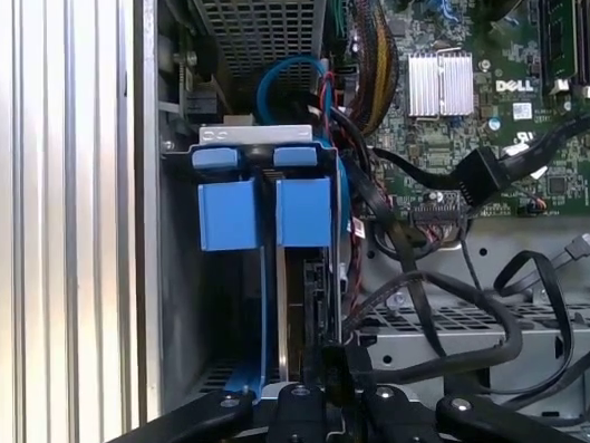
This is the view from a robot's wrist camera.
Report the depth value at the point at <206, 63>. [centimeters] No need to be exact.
Somewhere near 20 cm.
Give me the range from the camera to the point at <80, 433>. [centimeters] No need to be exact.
32 cm, roughly.
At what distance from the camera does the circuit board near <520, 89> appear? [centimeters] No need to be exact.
Around 31 cm.
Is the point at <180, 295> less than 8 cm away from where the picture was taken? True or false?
false
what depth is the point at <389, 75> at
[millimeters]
The point at <389, 75> sits about 231 mm away.
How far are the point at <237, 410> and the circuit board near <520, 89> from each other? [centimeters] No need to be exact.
Around 30 cm.
